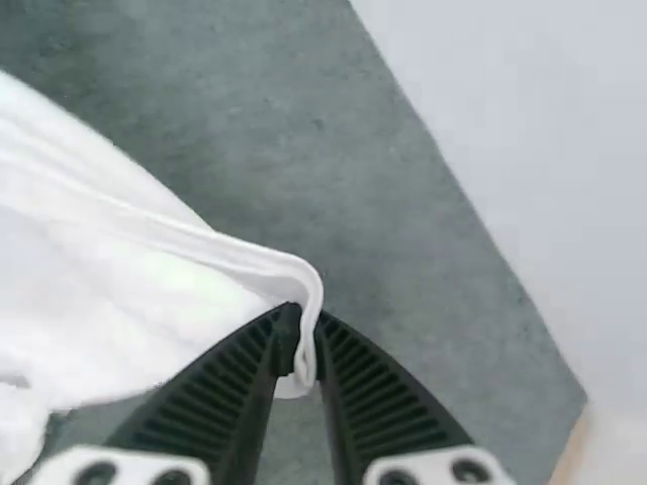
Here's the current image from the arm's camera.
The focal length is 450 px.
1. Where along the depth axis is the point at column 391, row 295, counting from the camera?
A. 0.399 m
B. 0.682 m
A
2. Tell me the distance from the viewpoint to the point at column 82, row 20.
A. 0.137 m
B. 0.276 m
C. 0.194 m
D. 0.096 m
B
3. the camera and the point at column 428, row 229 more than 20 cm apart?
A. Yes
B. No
A
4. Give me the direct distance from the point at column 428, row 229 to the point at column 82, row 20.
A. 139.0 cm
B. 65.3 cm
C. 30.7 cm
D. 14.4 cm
C
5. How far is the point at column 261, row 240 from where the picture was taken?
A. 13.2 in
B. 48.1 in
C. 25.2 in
A
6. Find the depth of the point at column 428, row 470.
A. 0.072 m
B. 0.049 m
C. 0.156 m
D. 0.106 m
A
